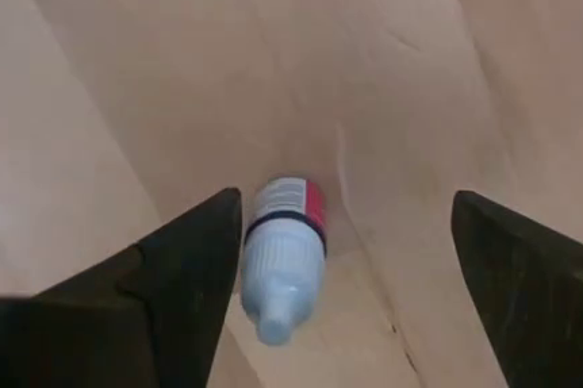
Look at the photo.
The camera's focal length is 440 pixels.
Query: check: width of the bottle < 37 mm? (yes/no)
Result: yes
